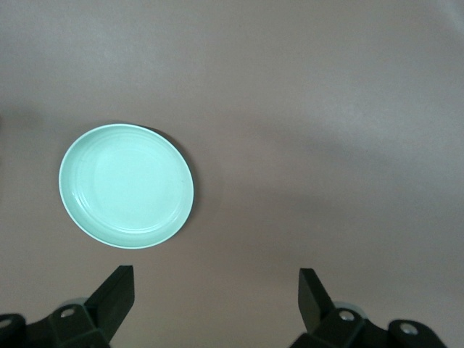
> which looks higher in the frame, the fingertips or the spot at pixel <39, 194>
The spot at pixel <39, 194>.
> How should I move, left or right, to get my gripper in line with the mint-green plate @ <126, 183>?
Left.
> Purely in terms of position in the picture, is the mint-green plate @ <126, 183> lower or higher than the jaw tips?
Higher.
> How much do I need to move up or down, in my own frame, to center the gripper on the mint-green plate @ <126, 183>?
0.028 m up.
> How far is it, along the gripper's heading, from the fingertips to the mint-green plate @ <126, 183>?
0.280 m.
